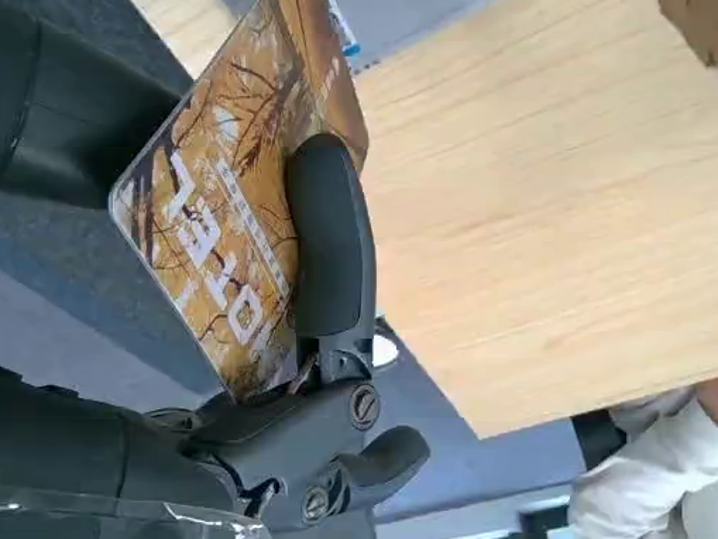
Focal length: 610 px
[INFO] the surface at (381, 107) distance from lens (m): 0.27
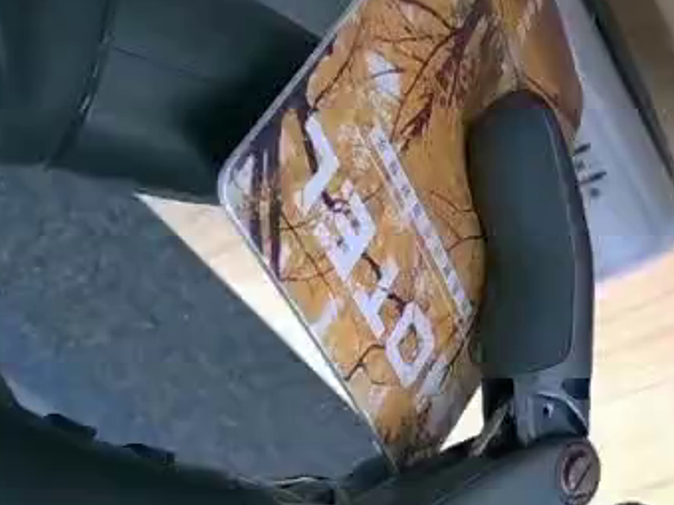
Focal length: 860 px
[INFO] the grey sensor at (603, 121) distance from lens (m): 0.16
